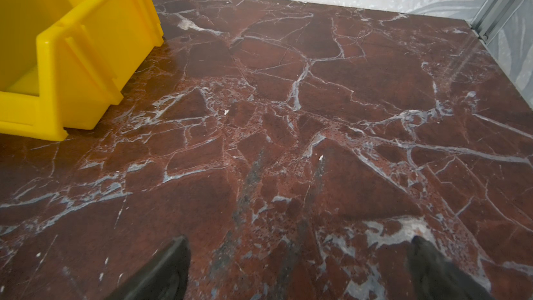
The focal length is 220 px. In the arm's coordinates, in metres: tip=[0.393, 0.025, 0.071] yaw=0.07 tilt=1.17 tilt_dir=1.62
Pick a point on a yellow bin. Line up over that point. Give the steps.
Yellow bin: pixel (77, 24)
Going straight down, the gripper lands at: (287, 270)
Error right in the picture: about -0.158 m
Error up in the picture: about 0.131 m
Picture right, in the arm's axes = (cos(yaw), sin(yaw)) = (cos(0.07), sin(0.07)) = (0.998, 0.070)
Picture up, in the arm's axes = (-sin(yaw), cos(yaw)) = (-0.070, 0.998)
Move = error right * picture right + error up * picture up = -0.158 * (0.998, 0.070) + 0.131 * (-0.070, 0.998) = (-0.167, 0.120) m
Goal = tip + move = (0.393, 0.025) + (-0.167, 0.120) = (0.226, 0.145) m
Distance to move = sqrt((-0.167)^2 + 0.120^2) = 0.206 m
Lined up to begin with (within 0.02 m)? 0.206 >= 0.02, so no
